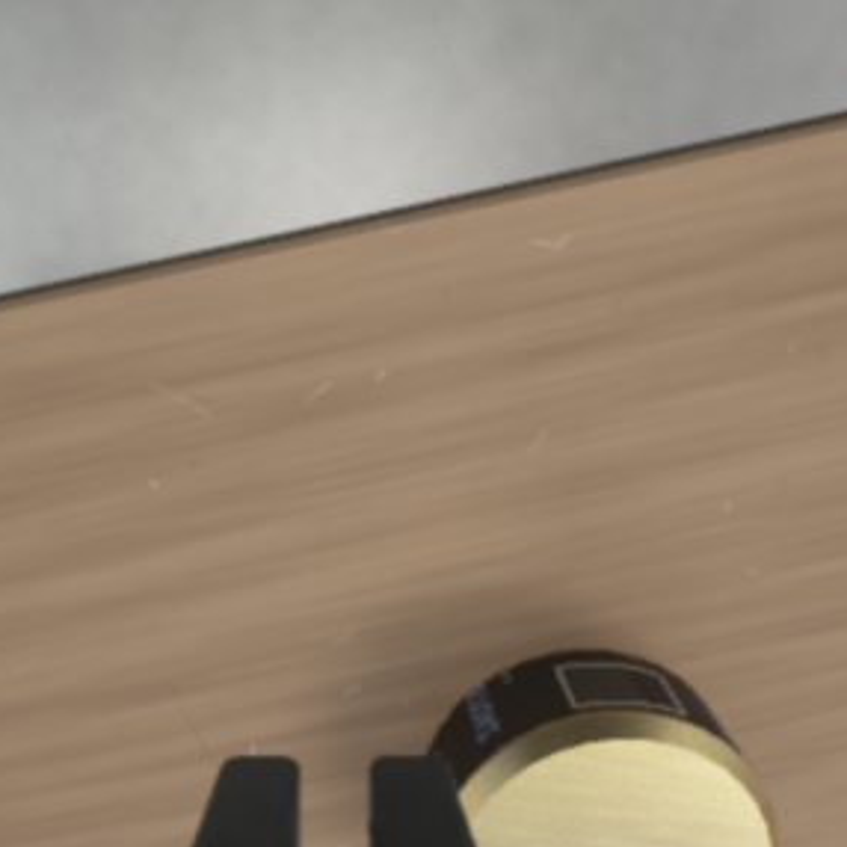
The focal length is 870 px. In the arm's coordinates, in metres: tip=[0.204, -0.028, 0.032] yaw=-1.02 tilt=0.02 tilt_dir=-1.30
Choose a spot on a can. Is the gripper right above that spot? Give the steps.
Can: at (608, 795)
Going straight down, the gripper lands at: (327, 461)
Offset right in the image ~ 0.064 m
Offset up in the image ~ -0.068 m
Image right, in the arm's axes = (cos(yaw), sin(yaw)) = (cos(-1.02), sin(-1.02)) = (0.523, -0.852)
Image up, in the arm's axes = (-sin(yaw), cos(yaw)) = (0.852, 0.523)
Move = offset right * image right + offset up * image up = 0.064 * (0.523, -0.852) + (-0.068) * (0.852, 0.523) = (-0.024, -0.090) m
Goal = tip + move = (0.204, -0.028) + (-0.024, -0.090) = (0.180, -0.118) m
Distance to move = sqrt((-0.024)**2 + (-0.090)**2) = 0.093 m
Lined up (within 0.02 m)? 0.093 >= 0.02, so no
